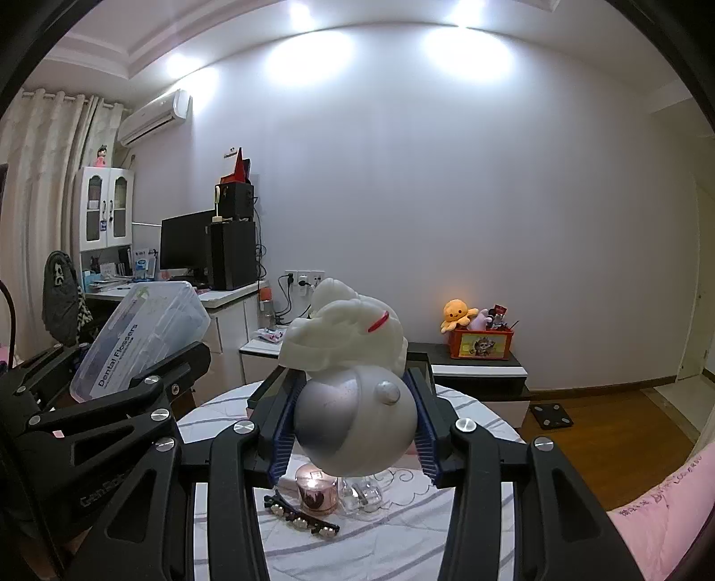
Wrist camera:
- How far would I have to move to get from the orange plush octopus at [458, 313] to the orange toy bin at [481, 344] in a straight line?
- around 7.8 inches
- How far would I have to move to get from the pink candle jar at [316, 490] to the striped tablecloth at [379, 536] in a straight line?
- around 3.3 inches
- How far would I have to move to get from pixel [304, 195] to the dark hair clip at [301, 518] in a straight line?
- around 59.2 inches
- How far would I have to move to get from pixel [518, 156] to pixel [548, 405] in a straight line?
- around 60.4 inches
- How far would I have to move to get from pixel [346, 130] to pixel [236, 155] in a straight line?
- around 24.6 inches
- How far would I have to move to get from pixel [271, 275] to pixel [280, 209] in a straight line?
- around 15.3 inches
